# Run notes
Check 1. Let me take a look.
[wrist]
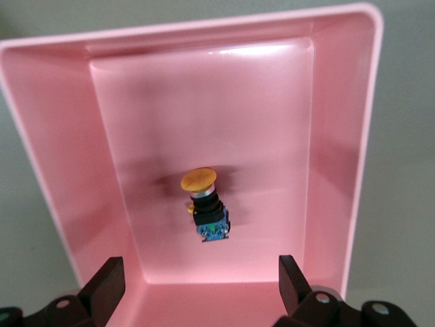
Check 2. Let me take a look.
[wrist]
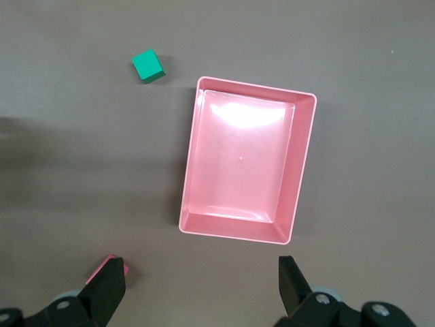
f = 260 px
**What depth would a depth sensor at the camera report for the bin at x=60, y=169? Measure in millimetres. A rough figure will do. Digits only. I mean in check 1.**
229

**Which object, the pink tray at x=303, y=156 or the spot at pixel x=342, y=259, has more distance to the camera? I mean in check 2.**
spot at pixel x=342, y=259

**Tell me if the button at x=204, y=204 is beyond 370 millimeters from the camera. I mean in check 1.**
no

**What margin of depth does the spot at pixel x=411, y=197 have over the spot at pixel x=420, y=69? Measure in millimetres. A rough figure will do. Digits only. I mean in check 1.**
54

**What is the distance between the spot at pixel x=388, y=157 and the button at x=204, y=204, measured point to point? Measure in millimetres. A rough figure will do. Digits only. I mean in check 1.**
209

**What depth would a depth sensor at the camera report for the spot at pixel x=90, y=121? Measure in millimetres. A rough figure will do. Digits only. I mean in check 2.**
616

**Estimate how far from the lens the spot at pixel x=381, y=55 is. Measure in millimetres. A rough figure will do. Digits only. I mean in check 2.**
619

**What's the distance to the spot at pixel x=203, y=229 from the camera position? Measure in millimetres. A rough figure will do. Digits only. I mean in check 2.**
579

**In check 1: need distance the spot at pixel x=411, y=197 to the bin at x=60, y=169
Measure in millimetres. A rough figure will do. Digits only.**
374

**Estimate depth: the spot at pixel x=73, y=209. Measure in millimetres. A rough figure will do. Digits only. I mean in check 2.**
646

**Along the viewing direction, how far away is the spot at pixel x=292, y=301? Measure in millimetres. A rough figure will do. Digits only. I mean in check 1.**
122

